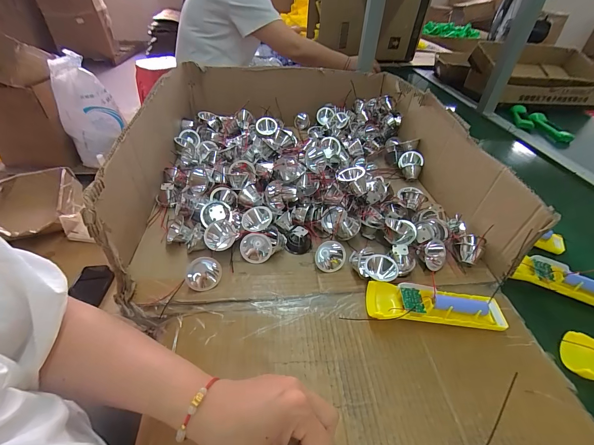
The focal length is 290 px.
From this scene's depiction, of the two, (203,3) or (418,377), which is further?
(203,3)

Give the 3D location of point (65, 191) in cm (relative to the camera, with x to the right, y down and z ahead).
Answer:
(-54.8, -7.3, 69.3)

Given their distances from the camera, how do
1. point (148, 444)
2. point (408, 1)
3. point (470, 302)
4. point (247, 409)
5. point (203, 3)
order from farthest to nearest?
1. point (408, 1)
2. point (203, 3)
3. point (470, 302)
4. point (148, 444)
5. point (247, 409)

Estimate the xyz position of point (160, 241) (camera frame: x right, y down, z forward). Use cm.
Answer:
(-19.5, 2.8, 41.8)

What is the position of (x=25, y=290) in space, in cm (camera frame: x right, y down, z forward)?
(-20.4, 5.1, 22.0)

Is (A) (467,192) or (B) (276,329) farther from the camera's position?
(A) (467,192)

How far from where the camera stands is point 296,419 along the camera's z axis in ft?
0.701

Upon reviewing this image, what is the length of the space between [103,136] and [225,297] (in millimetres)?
1239

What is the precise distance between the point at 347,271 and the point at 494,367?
18.9cm

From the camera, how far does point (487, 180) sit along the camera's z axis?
405 millimetres

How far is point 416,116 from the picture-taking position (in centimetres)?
55.8

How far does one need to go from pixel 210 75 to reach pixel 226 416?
0.616 m

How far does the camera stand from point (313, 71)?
0.647m

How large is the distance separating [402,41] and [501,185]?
2.973 feet

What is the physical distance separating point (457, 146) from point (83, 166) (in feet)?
5.032

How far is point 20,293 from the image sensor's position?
0.219m

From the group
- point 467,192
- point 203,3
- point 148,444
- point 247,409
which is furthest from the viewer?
point 203,3

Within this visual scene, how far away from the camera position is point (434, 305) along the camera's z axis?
344 millimetres

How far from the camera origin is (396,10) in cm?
96.6

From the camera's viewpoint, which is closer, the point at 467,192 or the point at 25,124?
the point at 467,192

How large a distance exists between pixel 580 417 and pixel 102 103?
5.107ft

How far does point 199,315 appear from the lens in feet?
1.172

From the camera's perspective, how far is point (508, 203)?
1.223ft
